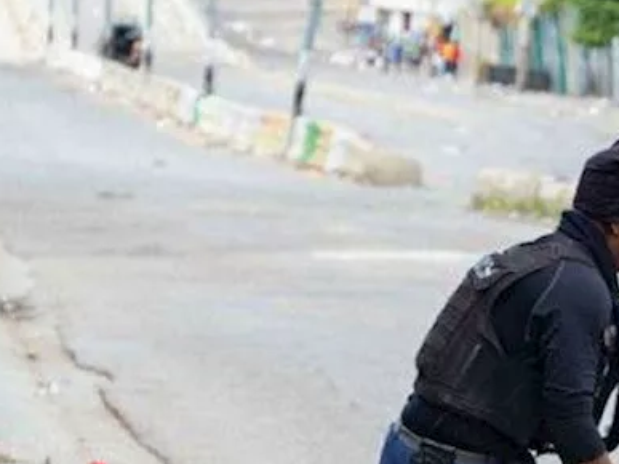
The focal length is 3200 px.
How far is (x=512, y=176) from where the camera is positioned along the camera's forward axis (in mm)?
38433

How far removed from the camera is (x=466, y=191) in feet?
155

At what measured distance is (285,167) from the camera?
175 feet

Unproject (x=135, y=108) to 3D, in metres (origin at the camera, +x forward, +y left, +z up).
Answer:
(77.16, 4.17, 2.97)

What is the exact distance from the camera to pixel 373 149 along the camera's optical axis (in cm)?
4936

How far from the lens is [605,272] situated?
766cm

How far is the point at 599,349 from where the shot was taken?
24.8 feet

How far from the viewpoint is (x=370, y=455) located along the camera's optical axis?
15319 millimetres

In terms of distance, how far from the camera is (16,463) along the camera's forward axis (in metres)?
14.7

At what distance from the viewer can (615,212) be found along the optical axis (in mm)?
7616
